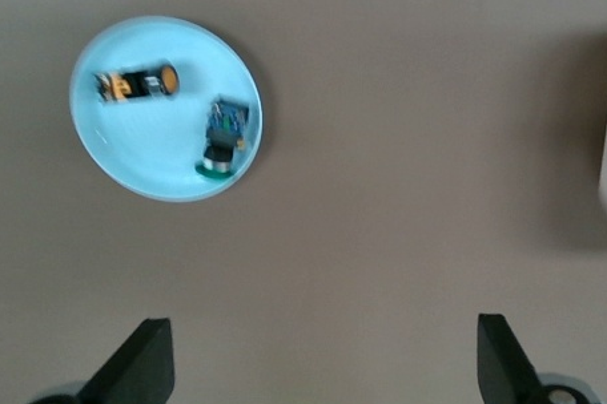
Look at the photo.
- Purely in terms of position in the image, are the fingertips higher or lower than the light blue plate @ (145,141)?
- Lower
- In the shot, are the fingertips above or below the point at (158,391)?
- Above
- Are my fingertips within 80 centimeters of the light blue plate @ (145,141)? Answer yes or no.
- Yes
